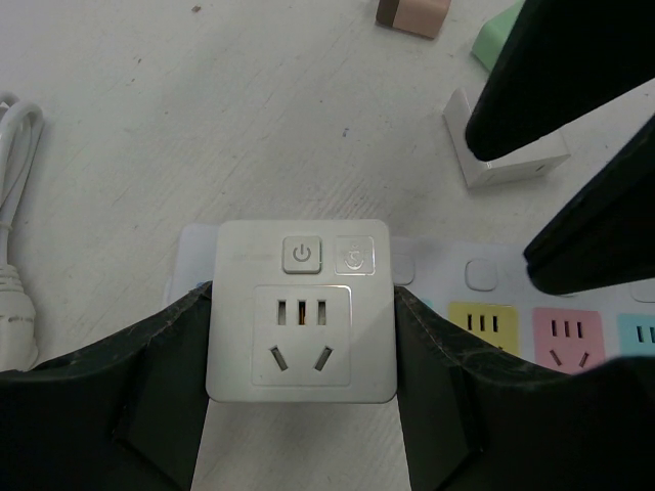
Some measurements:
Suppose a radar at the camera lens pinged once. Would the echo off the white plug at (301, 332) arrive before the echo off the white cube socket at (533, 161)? yes
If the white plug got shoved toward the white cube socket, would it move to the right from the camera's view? yes
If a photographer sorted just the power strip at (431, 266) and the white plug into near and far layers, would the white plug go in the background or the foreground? the foreground
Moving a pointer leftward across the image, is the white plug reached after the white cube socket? yes
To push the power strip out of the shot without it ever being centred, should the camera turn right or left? left
